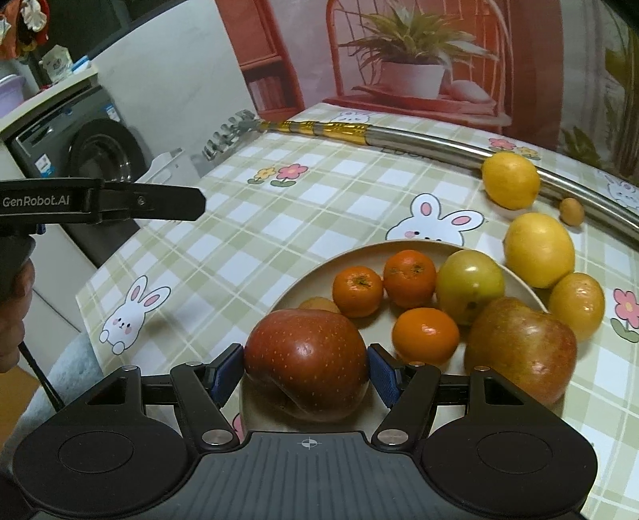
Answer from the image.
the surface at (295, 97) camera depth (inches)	28.0
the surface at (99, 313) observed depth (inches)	11.8
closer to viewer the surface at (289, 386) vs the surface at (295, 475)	surface at (295, 475)
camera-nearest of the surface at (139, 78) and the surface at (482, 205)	surface at (482, 205)
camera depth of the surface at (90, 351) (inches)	10.6
